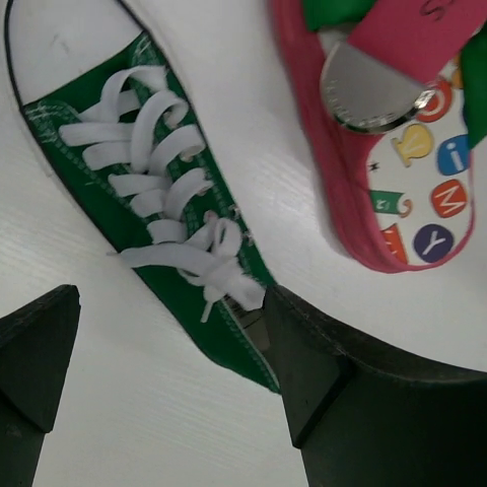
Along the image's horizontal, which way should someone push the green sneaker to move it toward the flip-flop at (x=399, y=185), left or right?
right
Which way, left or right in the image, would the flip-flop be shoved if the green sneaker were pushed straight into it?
right
